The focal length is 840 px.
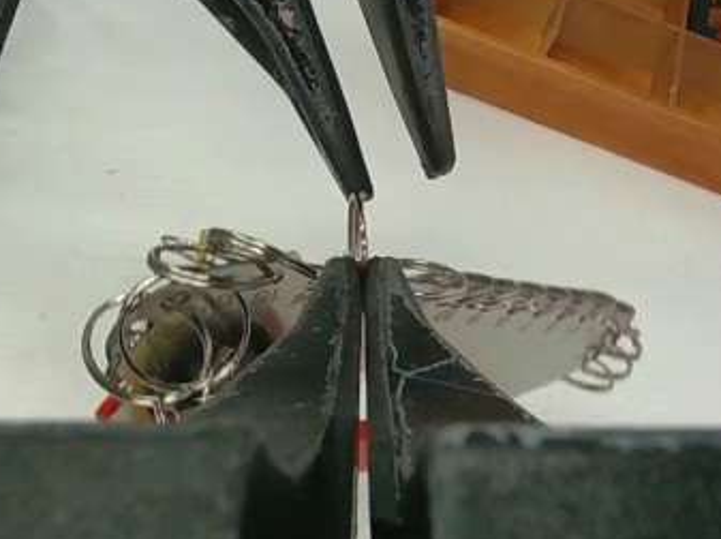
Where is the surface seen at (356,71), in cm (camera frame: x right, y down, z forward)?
(-0.3, -13.0, 53.9)

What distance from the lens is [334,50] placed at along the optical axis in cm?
54.5

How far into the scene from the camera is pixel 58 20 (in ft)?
1.693

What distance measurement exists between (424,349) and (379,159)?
1.333ft

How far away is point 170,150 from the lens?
475mm

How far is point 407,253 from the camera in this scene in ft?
1.527

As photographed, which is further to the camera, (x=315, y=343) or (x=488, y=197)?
(x=488, y=197)

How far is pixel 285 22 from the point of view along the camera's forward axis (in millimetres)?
135

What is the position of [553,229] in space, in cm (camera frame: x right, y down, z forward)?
(11.5, -2.4, 49.5)

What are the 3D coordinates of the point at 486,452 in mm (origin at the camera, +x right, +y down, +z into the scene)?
(5, 7, 34)

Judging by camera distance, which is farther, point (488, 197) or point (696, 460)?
point (488, 197)

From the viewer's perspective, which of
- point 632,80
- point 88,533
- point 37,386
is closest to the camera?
point 88,533

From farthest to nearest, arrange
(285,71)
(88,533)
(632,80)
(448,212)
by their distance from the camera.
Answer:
1. (632,80)
2. (448,212)
3. (285,71)
4. (88,533)

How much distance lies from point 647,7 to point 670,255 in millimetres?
222

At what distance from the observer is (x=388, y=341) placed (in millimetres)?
103

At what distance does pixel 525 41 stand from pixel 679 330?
0.230m

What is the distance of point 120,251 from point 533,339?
0.947 ft

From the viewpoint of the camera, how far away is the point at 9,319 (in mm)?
402

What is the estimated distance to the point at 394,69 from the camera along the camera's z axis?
15.3cm

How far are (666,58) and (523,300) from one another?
0.438 m

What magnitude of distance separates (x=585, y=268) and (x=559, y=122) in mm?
108

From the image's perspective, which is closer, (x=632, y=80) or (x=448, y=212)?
(x=448, y=212)

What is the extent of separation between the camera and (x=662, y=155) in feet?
1.729
